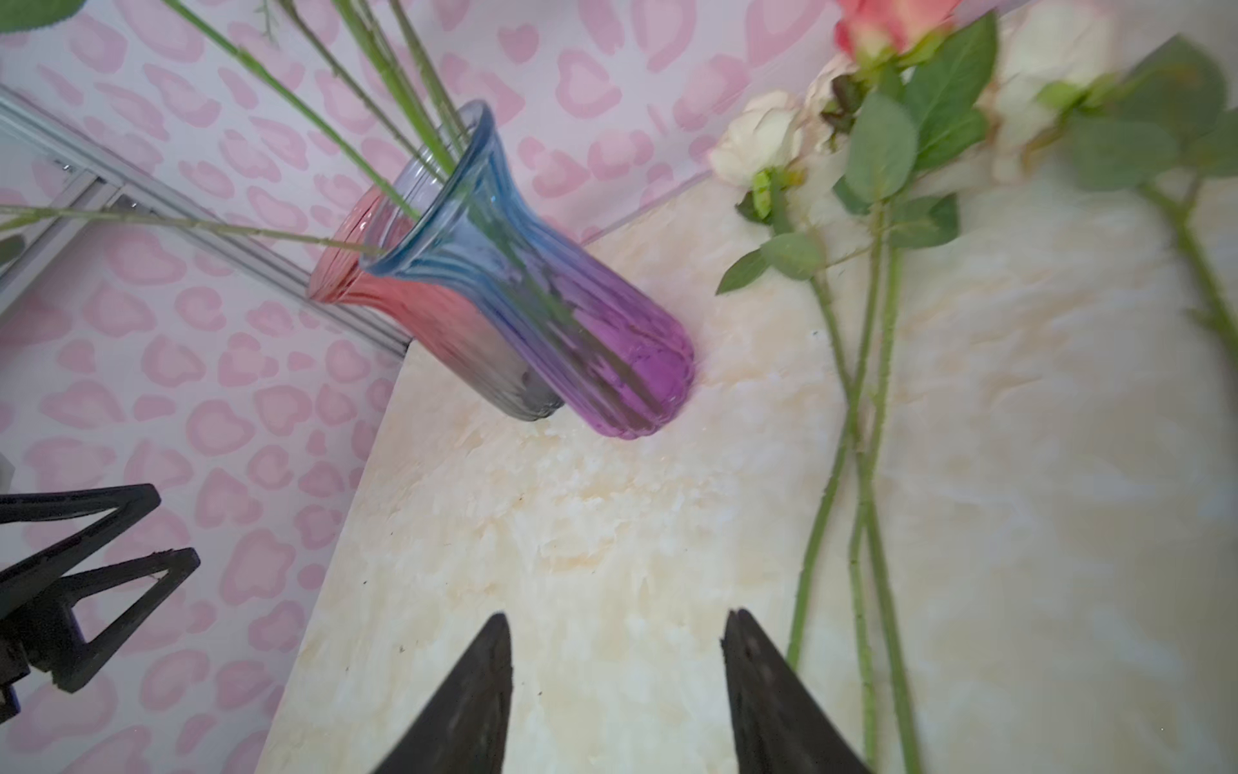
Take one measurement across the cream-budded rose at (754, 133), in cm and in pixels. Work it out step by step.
Actual size ≈ 5.4 cm
Edges: (736, 118), (788, 163)
Size in pixels = √((788 − 736)² + (163 − 118)²) = 69 px
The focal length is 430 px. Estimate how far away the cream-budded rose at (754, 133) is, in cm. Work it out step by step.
Distance from the camera = focal length × actual size ÷ size in pixels = 430 × 5.4 ÷ 69 = 33.7 cm
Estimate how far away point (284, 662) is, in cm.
59.9
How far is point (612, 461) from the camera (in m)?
0.359
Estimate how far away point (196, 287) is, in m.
0.602
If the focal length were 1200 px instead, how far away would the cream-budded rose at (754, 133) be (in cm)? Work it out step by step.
Distance from the camera = focal length × actual size ÷ size in pixels = 1200 × 5.4 ÷ 69 = 93.9 cm
